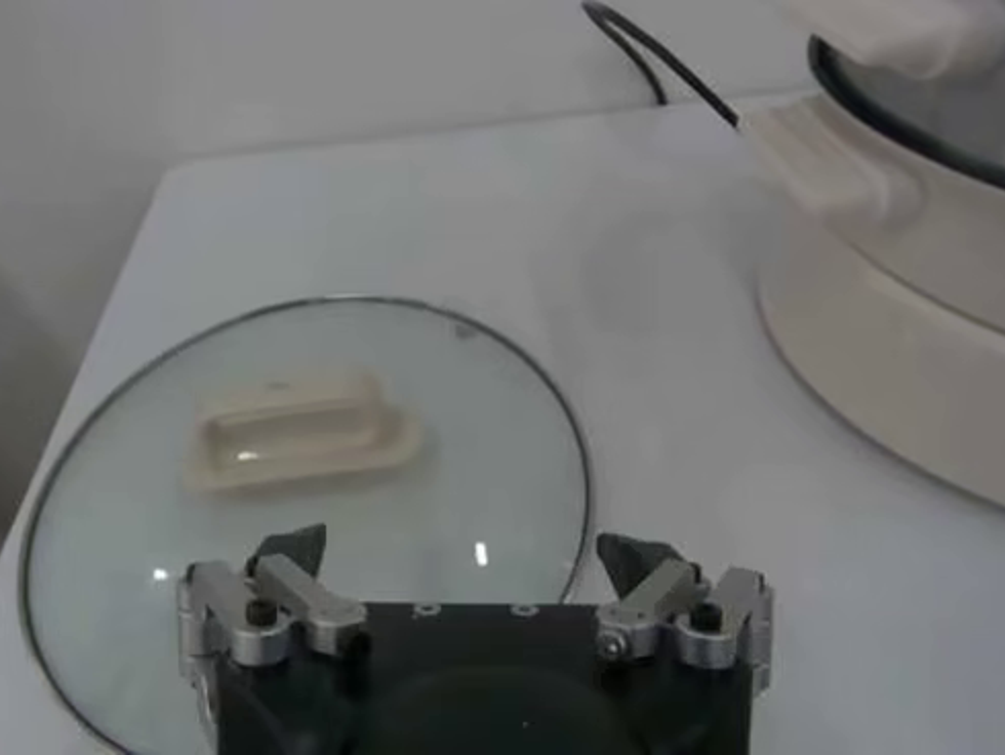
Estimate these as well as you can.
The cream handle, length end to end, in inches?
Approximately 4.1 in
What's the camera's distance to the cream handle, in inches?
Approximately 12.3 in
